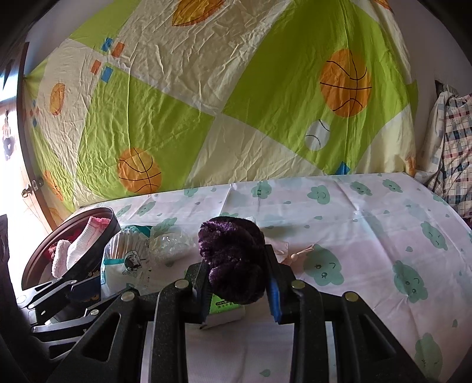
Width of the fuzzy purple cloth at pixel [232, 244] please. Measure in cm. around 3.3 cm
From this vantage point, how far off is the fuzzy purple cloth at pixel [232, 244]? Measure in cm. around 9.3 cm
